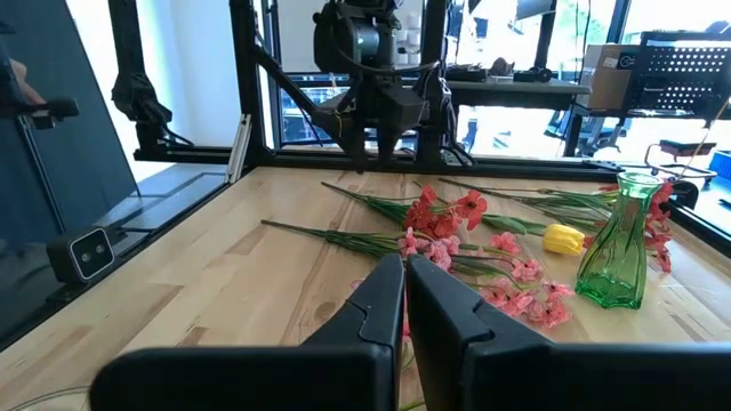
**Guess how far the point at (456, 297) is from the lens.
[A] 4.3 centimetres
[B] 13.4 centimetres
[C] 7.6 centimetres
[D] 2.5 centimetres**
C

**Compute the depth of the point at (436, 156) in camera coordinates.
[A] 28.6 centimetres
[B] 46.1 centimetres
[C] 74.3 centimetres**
C

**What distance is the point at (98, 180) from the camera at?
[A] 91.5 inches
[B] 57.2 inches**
A

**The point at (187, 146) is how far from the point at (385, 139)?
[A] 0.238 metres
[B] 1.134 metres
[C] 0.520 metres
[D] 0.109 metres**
C

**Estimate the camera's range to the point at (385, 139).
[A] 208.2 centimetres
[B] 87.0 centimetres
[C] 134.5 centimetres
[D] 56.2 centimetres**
D

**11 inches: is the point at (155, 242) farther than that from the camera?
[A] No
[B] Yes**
B

